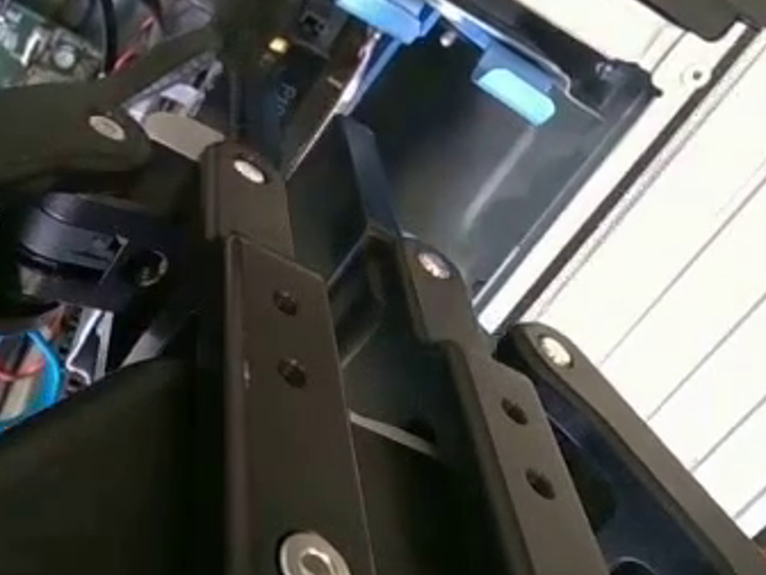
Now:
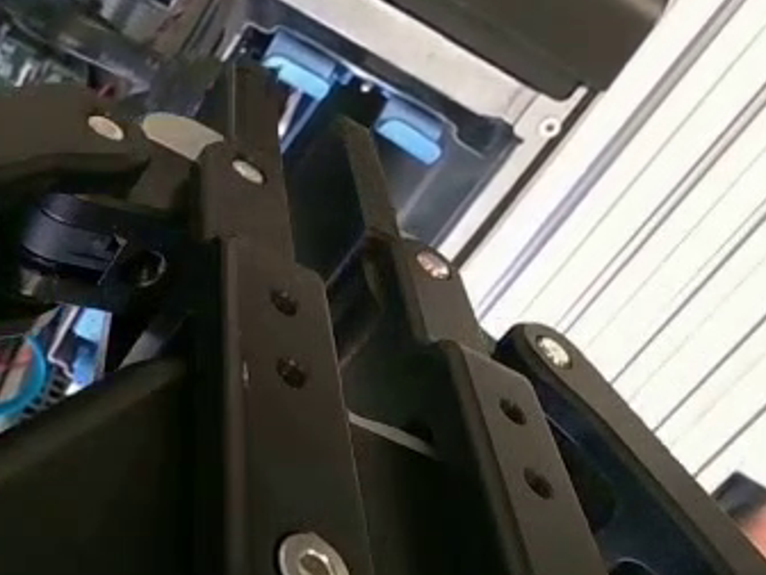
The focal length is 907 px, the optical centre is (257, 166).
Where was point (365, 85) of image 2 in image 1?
[449, 35]
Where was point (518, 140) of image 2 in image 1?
[655, 92]
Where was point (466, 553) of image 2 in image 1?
on the gripper
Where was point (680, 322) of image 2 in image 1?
[753, 325]
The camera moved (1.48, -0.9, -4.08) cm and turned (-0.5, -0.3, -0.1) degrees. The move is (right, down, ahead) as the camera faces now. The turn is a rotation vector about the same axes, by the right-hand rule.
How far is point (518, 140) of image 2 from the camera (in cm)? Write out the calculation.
In image 1: (655, 92)
Lens distortion: small
With the camera's turn undone = (655, 92) rotated by (0.5, 0.3, 0.1) degrees = (661, 85)
Disparity in x = 661 − 518 = 143 px
Pixels from centre = 661 − 257 = 404 px
Depth = (focal length × move right − pixels from centre × move ahead) ÷ disparity = (907 × 1.48 − 404 × (-4.08)) ÷ 143 = (1342.36 − (-1648.32)) ÷ 143 = 2990.68 ÷ 143 = 20.9 cm
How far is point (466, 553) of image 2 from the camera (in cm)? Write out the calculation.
In image 1: it moves with the camera, so can't triangulate
Depth ≈ 8.1 cm
